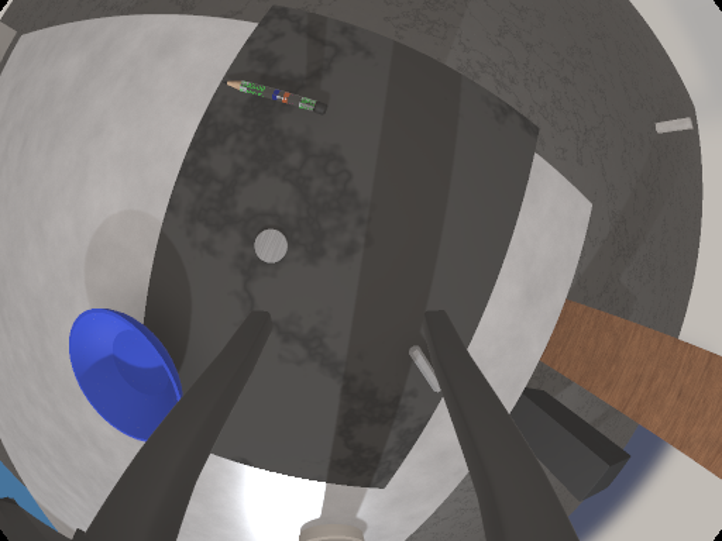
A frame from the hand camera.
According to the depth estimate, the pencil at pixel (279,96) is 6.4 inches from the camera.
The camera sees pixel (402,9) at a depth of 32.1 inches.
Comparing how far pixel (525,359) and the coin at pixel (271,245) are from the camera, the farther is pixel (525,359).
